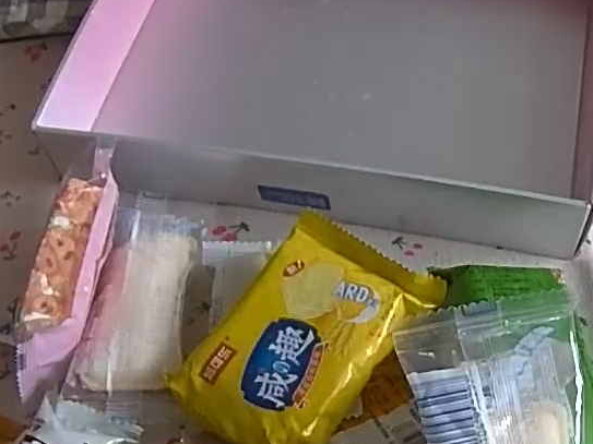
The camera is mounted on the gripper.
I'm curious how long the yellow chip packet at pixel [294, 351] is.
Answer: 8.7 centimetres
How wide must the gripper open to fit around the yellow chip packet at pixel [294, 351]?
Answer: 5.3 centimetres
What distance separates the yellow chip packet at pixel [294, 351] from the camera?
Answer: 27.5 centimetres
